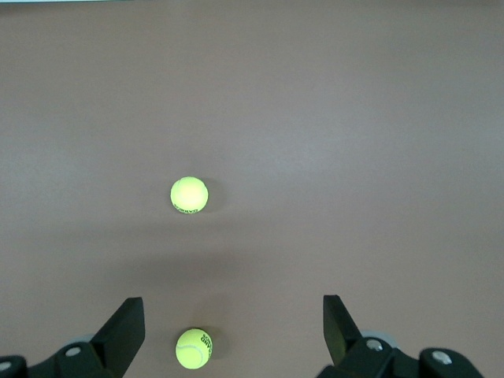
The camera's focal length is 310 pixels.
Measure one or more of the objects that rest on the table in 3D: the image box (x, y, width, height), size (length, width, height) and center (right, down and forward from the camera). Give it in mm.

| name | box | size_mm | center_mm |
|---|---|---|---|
| yellow tennis ball | [176, 328, 37, 41] | [61, 61, 60] | [-105, 292, 570] |

